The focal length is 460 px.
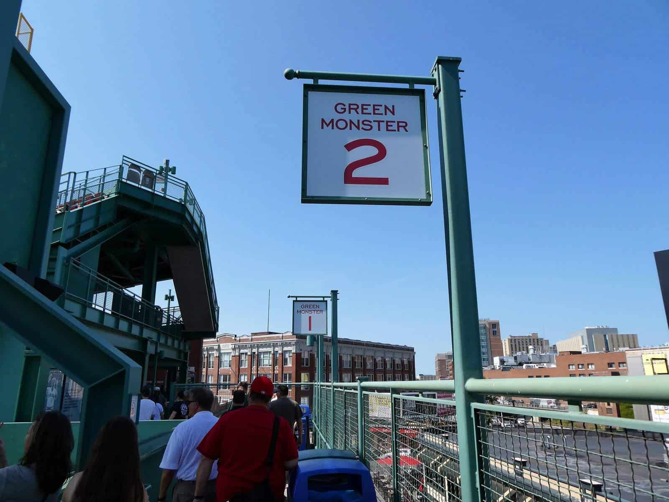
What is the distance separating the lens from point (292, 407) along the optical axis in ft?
29.8

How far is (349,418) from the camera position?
7.17m

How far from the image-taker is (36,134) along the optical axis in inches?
298

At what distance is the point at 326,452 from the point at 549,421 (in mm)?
3655

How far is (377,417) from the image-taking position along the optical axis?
16.3 feet

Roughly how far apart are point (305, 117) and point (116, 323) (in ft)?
50.7

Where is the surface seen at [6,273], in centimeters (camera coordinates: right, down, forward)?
(-324, 22, 455)

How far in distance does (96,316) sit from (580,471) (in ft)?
53.2

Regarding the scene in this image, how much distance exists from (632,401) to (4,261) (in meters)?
7.74

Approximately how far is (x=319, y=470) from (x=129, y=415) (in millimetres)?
1841

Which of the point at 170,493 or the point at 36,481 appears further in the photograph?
the point at 170,493

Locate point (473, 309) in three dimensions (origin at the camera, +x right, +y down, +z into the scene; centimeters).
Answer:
(91, 38, 301)

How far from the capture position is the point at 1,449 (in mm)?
3469

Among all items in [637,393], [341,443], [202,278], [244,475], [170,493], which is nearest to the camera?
[637,393]

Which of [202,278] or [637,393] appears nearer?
[637,393]

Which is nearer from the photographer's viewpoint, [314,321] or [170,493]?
[170,493]

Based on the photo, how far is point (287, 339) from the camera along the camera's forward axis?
2881 inches

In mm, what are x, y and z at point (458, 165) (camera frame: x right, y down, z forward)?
(903, -623, 3363)

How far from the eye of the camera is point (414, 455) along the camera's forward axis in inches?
144

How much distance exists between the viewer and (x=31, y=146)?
745cm

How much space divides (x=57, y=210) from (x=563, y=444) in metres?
17.6

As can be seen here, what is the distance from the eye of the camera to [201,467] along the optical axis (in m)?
3.89

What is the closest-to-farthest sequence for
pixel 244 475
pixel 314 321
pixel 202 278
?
pixel 244 475
pixel 314 321
pixel 202 278
